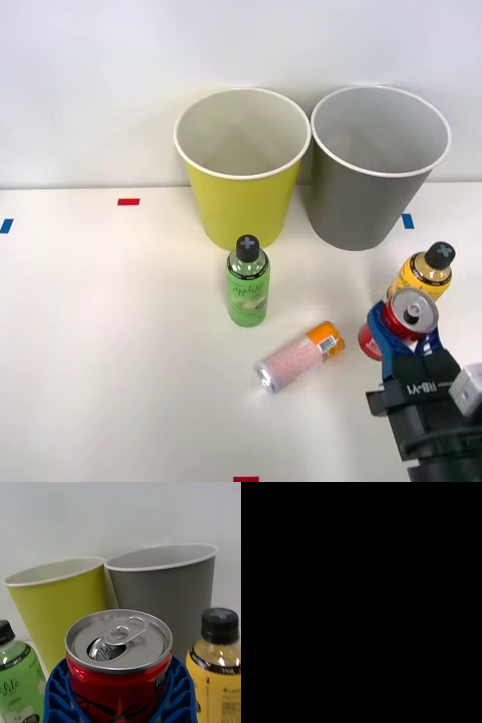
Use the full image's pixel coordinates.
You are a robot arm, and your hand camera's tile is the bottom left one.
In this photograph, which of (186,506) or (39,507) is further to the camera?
(39,507)

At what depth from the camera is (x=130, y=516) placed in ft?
1.362

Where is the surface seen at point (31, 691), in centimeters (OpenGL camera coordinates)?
(-10.9, -10.8, -24.6)

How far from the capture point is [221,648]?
17.2cm

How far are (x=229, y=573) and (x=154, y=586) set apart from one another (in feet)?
0.867

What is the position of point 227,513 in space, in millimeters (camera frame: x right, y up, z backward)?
(224, 186, -397)

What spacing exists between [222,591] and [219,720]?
1.173 feet

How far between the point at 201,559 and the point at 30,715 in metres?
0.307

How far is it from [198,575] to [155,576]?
2.65 inches

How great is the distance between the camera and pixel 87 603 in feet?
1.179

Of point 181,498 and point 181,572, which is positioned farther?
point 181,498

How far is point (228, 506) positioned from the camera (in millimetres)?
391

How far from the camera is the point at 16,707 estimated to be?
0.793 ft

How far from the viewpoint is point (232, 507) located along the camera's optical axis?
1.286 feet

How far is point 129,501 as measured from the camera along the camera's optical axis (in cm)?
40.3

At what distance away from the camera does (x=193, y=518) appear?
1.337ft

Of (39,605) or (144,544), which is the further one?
(144,544)
